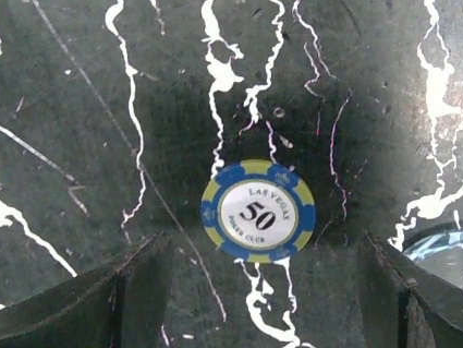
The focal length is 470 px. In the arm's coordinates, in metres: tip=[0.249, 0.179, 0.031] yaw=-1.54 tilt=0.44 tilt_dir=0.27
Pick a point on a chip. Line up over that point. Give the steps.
Chip: at (257, 201)
Going straight down, the gripper lands at: (268, 218)
Gap right in the picture ≈ -0.003 m
Gap up in the picture ≈ 0.006 m
Picture right, in the arm's axes = (cos(yaw), sin(yaw)) = (cos(-1.54), sin(-1.54)) = (0.031, -1.000)
Picture up, in the arm's axes = (-sin(yaw), cos(yaw)) = (1.000, 0.031)
Move = gap right × picture right + gap up × picture up = -0.003 × (0.031, -1.000) + 0.006 × (1.000, 0.031) = (0.006, 0.003) m
Goal = tip + move = (0.249, 0.179) + (0.006, 0.003) = (0.255, 0.182) m
Distance to move = √(0.006² + 0.003²) = 0.007 m
Lined up to begin with (within 0.02 m)? 0.007 < 0.02, so yes
